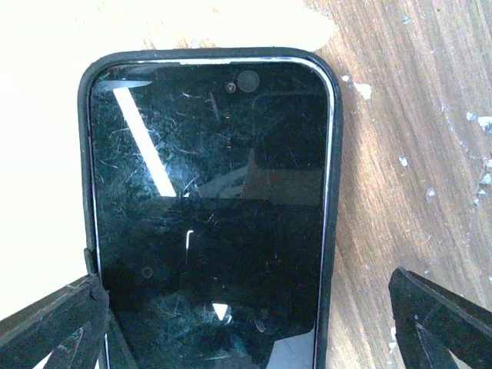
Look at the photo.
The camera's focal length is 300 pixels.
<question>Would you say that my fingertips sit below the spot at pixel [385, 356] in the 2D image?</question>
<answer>no</answer>
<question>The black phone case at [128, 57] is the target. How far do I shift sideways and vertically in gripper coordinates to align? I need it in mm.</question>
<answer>left 35 millimeters, then up 67 millimeters</answer>
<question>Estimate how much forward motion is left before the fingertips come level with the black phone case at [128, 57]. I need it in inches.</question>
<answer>around 0.9 inches</answer>
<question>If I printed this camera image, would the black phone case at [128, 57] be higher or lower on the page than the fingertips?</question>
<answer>higher</answer>
